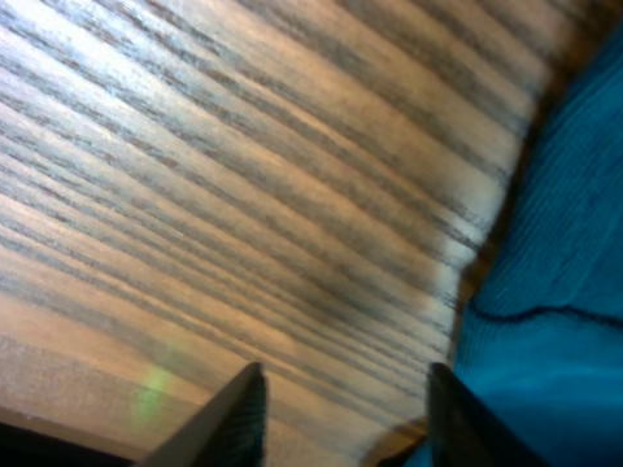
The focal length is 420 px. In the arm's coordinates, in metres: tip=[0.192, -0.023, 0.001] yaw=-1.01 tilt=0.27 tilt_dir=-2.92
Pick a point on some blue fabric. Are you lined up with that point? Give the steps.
Blue fabric: at (610, 357)
Where the gripper would land: (352, 323)
Offset right in the image: about 0.065 m
Offset up in the image: about -0.004 m
Image right, in the arm's axes = (cos(yaw), sin(yaw)) = (cos(-1.01), sin(-1.01)) = (0.532, -0.847)
Image up, in the arm's axes = (-sin(yaw), cos(yaw)) = (0.847, 0.532)
Move = offset right * image right + offset up * image up = 0.065 * (0.532, -0.847) + (-0.004) * (0.847, 0.532) = (0.031, -0.057) m
Goal = tip + move = (0.192, -0.023) + (0.031, -0.057) = (0.223, -0.080) m
Length of the move = sqrt(0.031^2 + (-0.057)^2) = 0.065 m
Lined up (within 0.02 m)? 0.065 >= 0.02, so no
